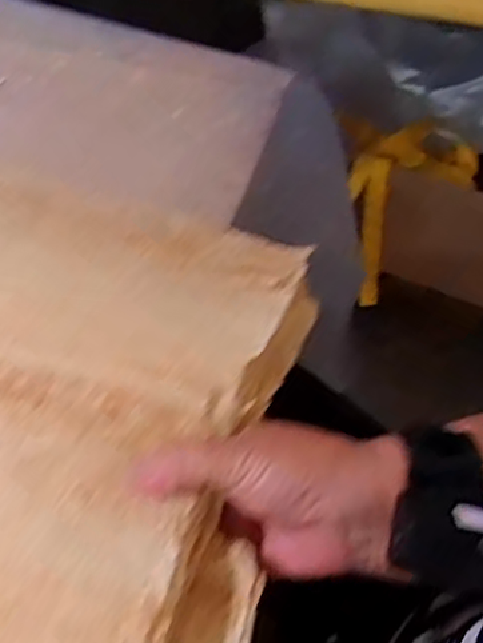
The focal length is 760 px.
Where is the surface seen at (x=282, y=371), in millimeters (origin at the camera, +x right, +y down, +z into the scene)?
(24, 29, 467)

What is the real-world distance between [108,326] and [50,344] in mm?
37

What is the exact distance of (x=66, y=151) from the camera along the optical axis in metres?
0.575

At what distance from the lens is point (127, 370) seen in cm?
43.2

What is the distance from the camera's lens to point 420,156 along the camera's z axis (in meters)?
0.882

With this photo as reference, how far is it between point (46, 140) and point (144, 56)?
126mm

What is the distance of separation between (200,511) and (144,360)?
9.1cm

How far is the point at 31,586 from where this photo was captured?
1.218ft

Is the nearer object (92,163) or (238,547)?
(238,547)

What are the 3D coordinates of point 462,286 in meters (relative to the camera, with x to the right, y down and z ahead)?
(0.251, -0.042, 0.890)

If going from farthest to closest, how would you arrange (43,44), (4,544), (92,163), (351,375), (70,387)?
(351,375), (43,44), (92,163), (70,387), (4,544)

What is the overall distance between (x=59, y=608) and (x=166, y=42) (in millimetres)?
469

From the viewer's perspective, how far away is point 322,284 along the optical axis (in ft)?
2.966

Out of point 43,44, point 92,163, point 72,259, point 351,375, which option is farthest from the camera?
point 351,375

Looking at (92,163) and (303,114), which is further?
(303,114)

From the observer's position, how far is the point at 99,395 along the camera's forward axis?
0.420 m

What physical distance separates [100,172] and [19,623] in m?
0.324

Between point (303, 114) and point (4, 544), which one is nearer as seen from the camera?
point (4, 544)

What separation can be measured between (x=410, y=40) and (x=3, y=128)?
57.2 cm

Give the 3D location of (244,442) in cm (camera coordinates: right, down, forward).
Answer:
(0.1, 6.2, 40.6)

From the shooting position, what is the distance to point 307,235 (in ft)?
2.785

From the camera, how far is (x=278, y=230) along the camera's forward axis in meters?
0.838

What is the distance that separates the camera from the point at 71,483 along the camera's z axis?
39.7cm
